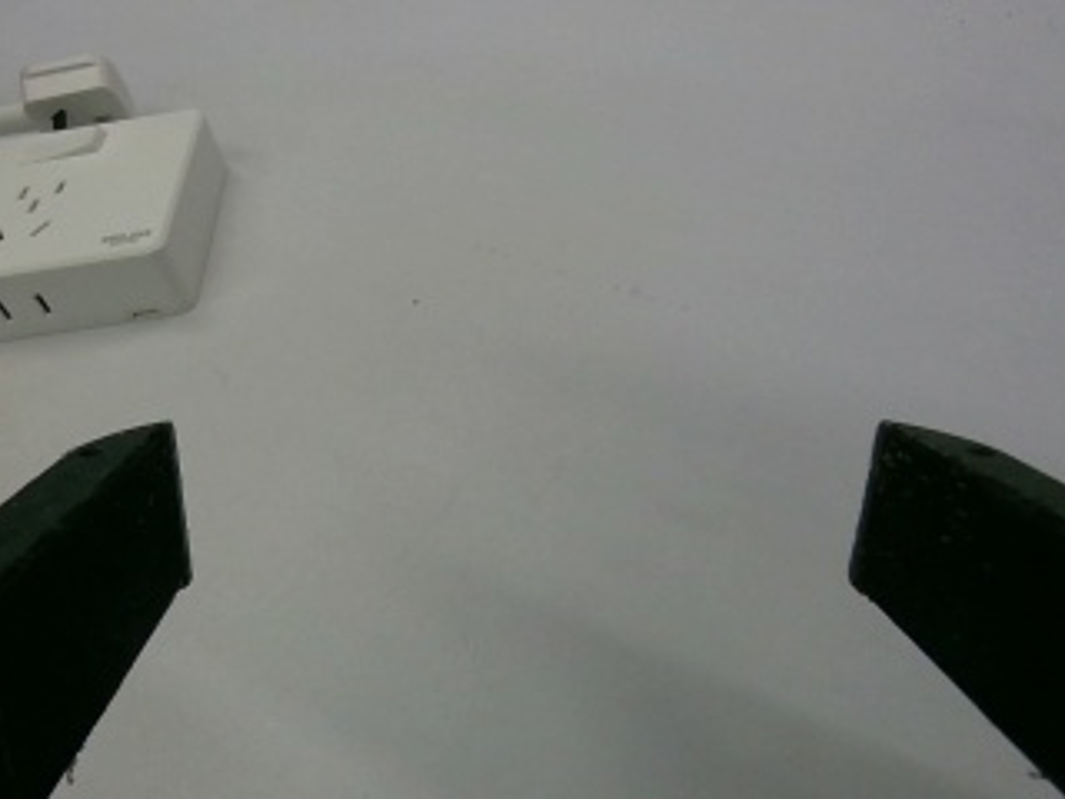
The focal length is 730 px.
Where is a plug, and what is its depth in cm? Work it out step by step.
Position in the image: (71, 91)
Edge pixels: (23, 101), (121, 85)
Size in pixels = √((121 - 23)² + (101 - 85)²) = 99 px
Actual size ≈ 3.7 cm
Distance = focal length · actual size / size in pixels = 730 · 3.7 / 99 = 27.3 cm
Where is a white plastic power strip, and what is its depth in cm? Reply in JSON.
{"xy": [34, 234], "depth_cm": 22.0}
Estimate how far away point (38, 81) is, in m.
0.275
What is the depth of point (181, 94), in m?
0.328
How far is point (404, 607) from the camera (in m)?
0.150
